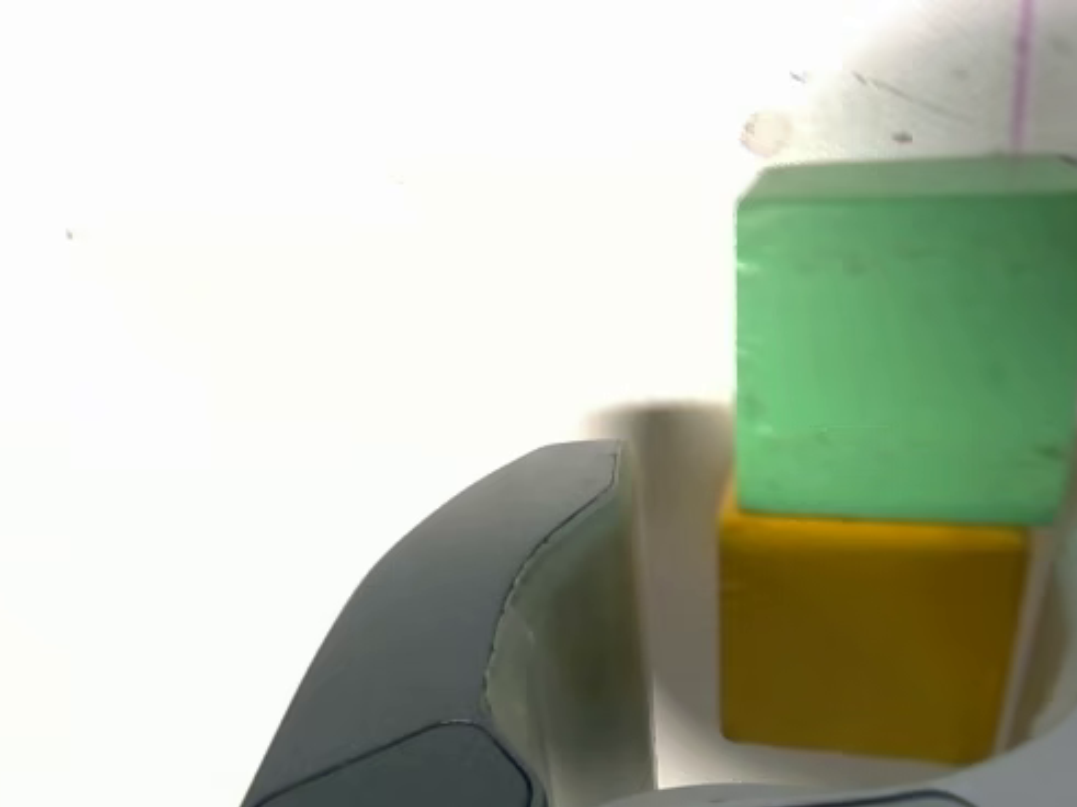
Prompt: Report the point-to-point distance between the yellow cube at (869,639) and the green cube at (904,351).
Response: ~0.039 m

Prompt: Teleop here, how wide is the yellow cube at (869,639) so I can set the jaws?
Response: ~0.039 m

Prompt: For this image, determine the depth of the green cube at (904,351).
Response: ~0.104 m

